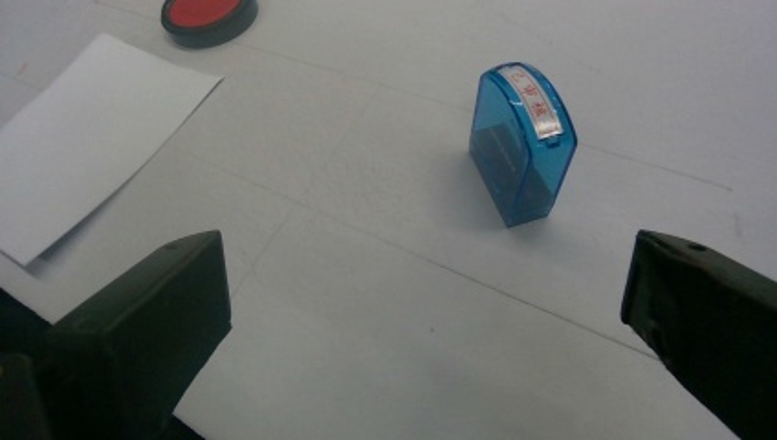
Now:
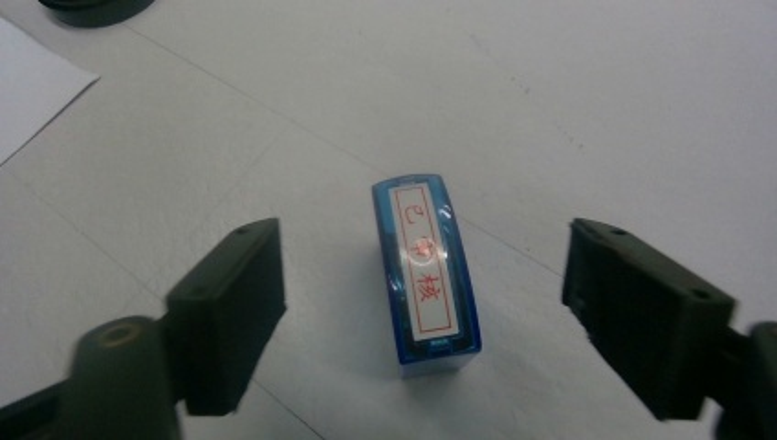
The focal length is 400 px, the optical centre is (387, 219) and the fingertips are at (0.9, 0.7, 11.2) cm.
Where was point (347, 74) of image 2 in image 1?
[414, 50]
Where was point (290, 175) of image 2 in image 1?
[389, 117]
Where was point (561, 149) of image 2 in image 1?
[585, 75]
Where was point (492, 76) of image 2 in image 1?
[522, 37]
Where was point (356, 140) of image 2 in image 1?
[432, 89]
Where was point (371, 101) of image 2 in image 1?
[437, 64]
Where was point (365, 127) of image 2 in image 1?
[437, 81]
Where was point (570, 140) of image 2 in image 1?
[590, 68]
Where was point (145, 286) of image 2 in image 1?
[298, 203]
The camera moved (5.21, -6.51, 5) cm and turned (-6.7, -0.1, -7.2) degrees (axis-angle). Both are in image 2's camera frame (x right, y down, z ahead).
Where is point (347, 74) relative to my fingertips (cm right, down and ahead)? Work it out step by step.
Same point in image 1: (414, 50)
Lens distortion: small
Corrected for the turn = (414, 50) rotated by (6.7, 0.1, 7.2) degrees = (442, -3)
Shift in x = 442 − 347 = 95 px
Pixels from centre = 442 − 387 = 55 px
Depth = (focal length × move right − pixels from centre × move ahead) ÷ shift = (400 × 5.21 − 55 × 5) ÷ 95 = (2084 − 275) ÷ 95 = 1809 ÷ 95 = 19.0 cm
Right of the camera = (x − centre x) × depth ÷ focal length = (347 − 387) × 19.0 ÷ 400 = -1.9 cm
Down from the camera = (y − centre y) × depth ÷ focal length = (74 − 219) × 19.0 ÷ 400 = -6.9 cm
Offset = (right, down, depth) − fingertips = (-1.9, -6.9, 19.0) − (0.9, 0.7, 11.2) = (-2.8, -7.6, 7.8) cm
Between the fingers? no
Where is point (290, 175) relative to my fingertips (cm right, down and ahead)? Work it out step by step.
Same point in image 1: (389, 117)
Lens distortion: small
Corrected for the turn = (389, 117) rotated by (6.7, 0.1, 7.2) degrees = (406, 67)
Shift in x = 406 − 290 = 116 px
Pixels from centre = 406 − 387 = 19 px
Depth = (focal length × move right − pixels from centre × move ahead) ÷ shift = (400 × 5.21 − 19 × 5) ÷ 116 = (2084 − 95) ÷ 116 = 1989 ÷ 116 = 17.1 cm
Right of the camera = (x − centre x) × depth ÷ focal length = (290 − 387) × 17.1 ÷ 400 = -4.1 cm
Down from the camera = (y − centre y) × depth ÷ focal length = (175 − 219) × 17.1 ÷ 400 = -1.9 cm
Offset = (right, down, depth) − fingertips = (-4.1, -1.9, 17.1) − (0.9, 0.7, 11.2) = (-5.0, -2.6, 5.9) cm
Between the fingers? no
